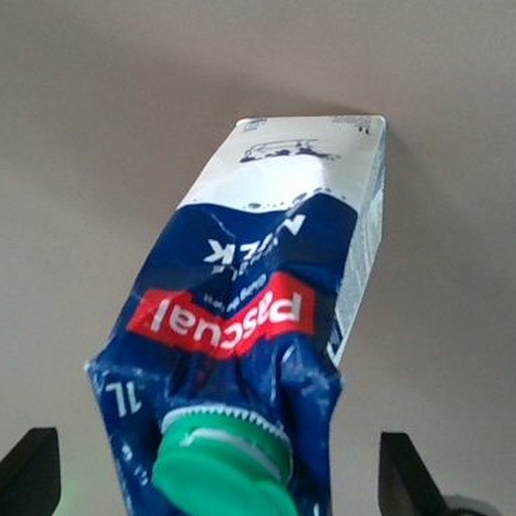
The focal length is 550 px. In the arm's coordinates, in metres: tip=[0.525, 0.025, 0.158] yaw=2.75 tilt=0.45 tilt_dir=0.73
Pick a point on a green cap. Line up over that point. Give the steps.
Green cap: at (221, 468)
Where the gripper would land: (224, 444)
Gap right in the image ≈ 0.010 m
Gap up in the image ≈ 0.039 m, ignoring height (the point only appears below the landing spot because of the viewpoint)
Image right, in the arm's axes = (cos(yaw), sin(yaw)) = (cos(2.75), sin(2.75)) = (-0.924, 0.382)
Image up, in the arm's axes = (-sin(yaw), cos(yaw)) = (-0.382, -0.924)
Move = gap right * image right + gap up * image up = 0.010 * (-0.924, 0.382) + 0.039 * (-0.382, -0.924) = (-0.024, -0.032) m
Goal = tip + move = (0.525, 0.025) + (-0.024, -0.032) = (0.501, -0.007) m
Distance to move = sqrt((-0.024)^2 + (-0.032)^2) = 0.040 m
Lined up already (within 0.02 m)? 0.040 >= 0.02, so no
